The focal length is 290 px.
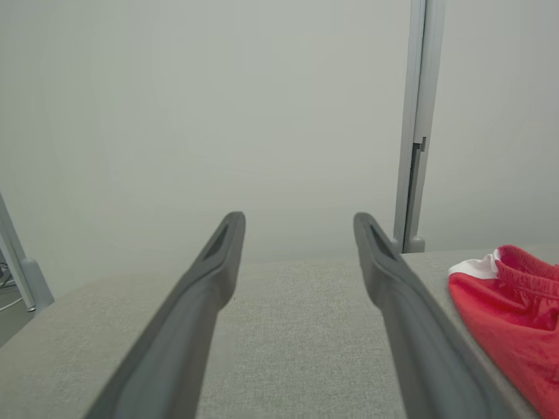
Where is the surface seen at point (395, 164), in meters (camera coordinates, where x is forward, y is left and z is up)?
(0.651, -0.276, 0.105)

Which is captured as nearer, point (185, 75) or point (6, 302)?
point (185, 75)

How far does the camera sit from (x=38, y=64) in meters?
0.612

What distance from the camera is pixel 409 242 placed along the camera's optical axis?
73.0 centimetres

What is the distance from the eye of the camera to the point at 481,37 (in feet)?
1.764

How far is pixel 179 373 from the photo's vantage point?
5.8 cm

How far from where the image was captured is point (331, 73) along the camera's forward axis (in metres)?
0.585

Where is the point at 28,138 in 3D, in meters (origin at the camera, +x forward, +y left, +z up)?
(0.674, 0.571, 0.163)

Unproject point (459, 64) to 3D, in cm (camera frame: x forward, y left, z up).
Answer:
(56.1, -38.7, 31.2)

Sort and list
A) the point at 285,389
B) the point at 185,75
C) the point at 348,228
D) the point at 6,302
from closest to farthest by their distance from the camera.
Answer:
the point at 285,389
the point at 185,75
the point at 348,228
the point at 6,302

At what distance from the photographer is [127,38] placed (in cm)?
58.6

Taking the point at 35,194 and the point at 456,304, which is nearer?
the point at 456,304

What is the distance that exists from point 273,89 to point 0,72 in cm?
58.7

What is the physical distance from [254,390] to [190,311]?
8.99 inches

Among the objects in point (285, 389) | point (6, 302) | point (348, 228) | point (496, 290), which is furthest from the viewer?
point (6, 302)

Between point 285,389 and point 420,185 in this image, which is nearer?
point 285,389

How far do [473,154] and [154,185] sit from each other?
767 mm

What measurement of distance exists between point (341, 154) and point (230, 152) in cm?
25.6

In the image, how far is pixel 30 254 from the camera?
799 mm

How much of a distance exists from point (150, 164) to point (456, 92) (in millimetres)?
712

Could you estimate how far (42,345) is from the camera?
1.129 feet

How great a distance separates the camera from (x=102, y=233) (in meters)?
0.759

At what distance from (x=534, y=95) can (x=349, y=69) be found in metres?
0.431
